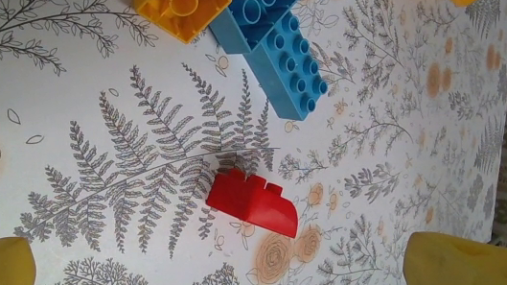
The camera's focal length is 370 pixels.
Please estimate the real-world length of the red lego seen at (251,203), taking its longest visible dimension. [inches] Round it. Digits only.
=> 2
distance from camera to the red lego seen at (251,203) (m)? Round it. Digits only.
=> 0.19
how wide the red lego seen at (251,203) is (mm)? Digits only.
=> 25
